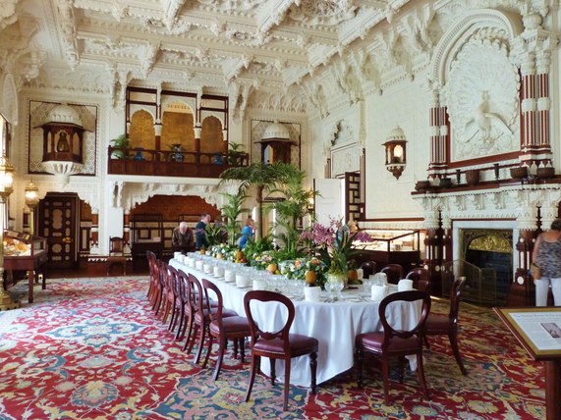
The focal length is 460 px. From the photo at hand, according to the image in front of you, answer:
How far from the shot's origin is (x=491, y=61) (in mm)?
8246

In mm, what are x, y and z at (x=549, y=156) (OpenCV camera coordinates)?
(4126, -820, 7095)

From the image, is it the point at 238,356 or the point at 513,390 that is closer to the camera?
the point at 513,390

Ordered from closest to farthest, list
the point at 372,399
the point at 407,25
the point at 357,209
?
the point at 372,399, the point at 407,25, the point at 357,209

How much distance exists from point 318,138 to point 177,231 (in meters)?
5.62

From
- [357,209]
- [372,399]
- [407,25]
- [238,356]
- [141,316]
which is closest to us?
[372,399]

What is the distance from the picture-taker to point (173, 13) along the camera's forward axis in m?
9.46

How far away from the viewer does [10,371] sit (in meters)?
4.66

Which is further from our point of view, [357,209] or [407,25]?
[357,209]

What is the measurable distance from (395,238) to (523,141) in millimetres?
3331

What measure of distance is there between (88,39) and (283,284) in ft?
30.3

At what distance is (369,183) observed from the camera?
12.2 meters

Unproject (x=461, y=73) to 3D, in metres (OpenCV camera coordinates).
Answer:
(3.46, -2.62, 8.86)

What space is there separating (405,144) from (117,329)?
744 centimetres

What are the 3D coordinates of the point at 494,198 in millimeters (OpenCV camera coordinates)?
(3682, -194, 7965)

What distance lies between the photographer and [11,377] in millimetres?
4475

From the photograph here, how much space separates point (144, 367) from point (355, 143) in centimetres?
947

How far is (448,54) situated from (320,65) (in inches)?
169

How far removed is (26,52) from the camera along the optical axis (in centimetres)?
1124

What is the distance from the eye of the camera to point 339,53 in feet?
37.6

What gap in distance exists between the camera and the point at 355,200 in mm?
12708

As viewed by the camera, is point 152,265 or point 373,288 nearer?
point 373,288

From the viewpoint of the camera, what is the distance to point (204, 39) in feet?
38.2
